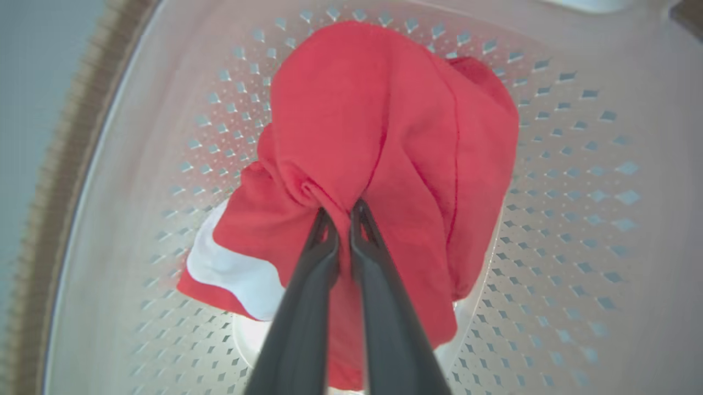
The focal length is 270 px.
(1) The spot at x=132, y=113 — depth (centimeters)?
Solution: roughly 11.5 centimeters
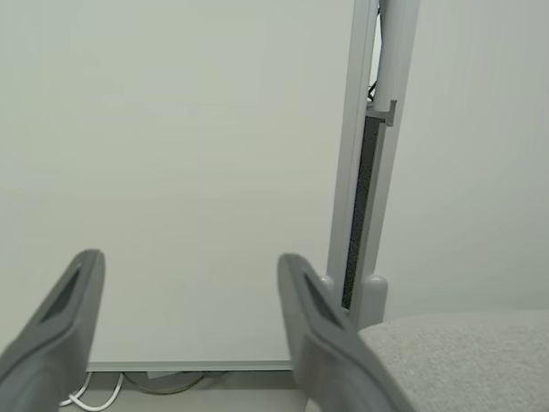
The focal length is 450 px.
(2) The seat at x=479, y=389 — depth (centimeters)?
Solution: roughly 31.8 centimeters
